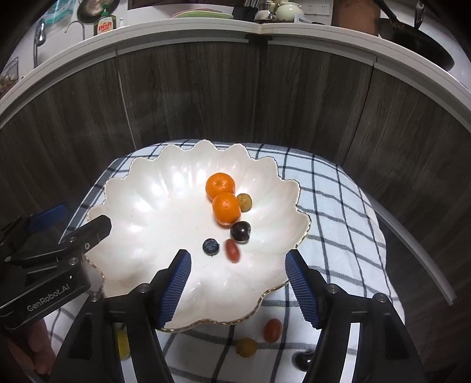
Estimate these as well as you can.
Q: Could you check which is nearer to the camera, the white scalloped bowl at (x=159, y=209) or the cloth at (x=344, y=245)?
A: the cloth
Q: How do the small yellow fruit at (x=244, y=200) and the dark cherry at (x=241, y=229) compare, which is closer to the camera?
A: the dark cherry
Q: Does a 6 cm opening suffice to grasp the dark cherry at (x=241, y=229) across its width? (yes/no)
A: yes
